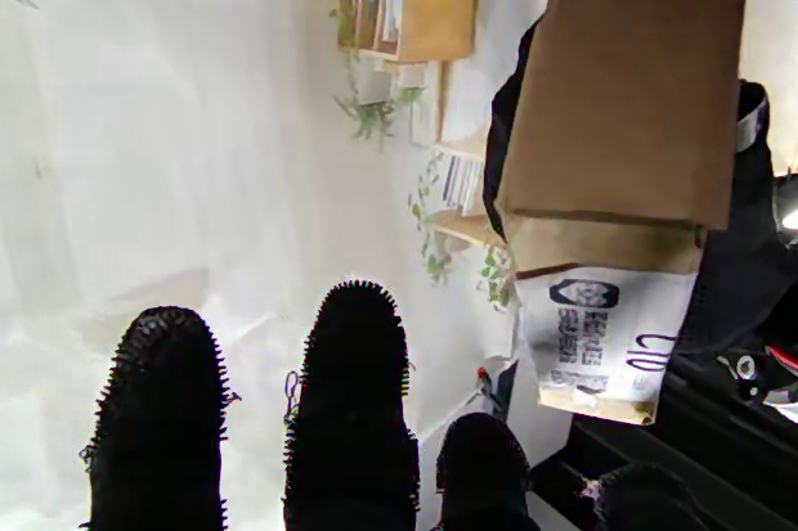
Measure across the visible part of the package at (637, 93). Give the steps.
Physical size ≈ 3.5 cm
Endpoints: (527, 68), (734, 116)
Apparent size = √((734 − 527)² + (116 − 68)²) = 212 px
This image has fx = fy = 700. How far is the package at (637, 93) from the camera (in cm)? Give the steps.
Distance = focal length × physical size / apparent size = 700 × 3.5 / 212 = 11.6 cm
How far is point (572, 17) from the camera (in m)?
0.124
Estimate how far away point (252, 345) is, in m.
0.788
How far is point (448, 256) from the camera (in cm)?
121.5
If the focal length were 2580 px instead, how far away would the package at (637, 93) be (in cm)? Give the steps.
Distance = focal length × physical size / apparent size = 2580 × 3.5 / 212 = 42.6 cm
